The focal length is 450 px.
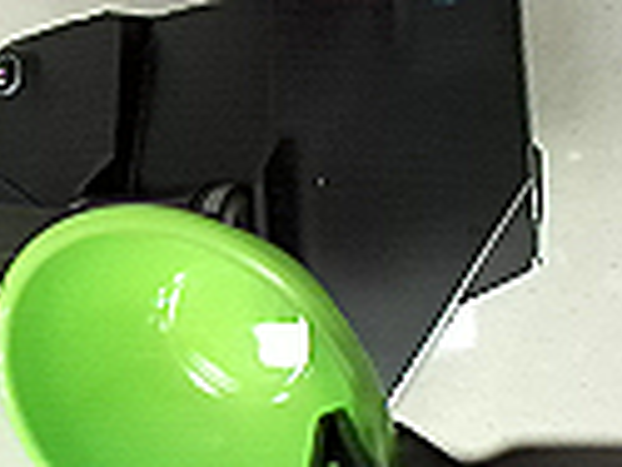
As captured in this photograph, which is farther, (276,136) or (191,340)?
(276,136)

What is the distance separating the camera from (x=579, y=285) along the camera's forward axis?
0.65m

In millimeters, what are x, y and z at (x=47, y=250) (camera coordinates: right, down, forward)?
(-90, 6, 149)

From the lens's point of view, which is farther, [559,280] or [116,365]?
[559,280]

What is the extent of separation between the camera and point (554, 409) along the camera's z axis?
66.6 centimetres

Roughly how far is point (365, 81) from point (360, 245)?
15.3cm

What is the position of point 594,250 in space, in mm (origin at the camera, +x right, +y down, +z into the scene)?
(394, 24, 647)

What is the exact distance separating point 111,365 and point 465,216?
312 mm

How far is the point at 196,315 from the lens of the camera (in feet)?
0.56

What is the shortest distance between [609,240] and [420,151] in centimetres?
40.1

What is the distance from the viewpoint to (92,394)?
161 millimetres

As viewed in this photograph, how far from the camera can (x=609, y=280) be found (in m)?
0.64

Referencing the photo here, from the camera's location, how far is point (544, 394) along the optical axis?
0.67 m

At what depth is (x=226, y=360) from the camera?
17.1 centimetres

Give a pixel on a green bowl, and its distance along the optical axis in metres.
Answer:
(171, 330), 0.172 metres

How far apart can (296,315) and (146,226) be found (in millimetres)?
58

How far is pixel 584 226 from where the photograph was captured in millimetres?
648

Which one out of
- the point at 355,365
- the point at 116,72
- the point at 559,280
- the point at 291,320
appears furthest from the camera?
the point at 559,280
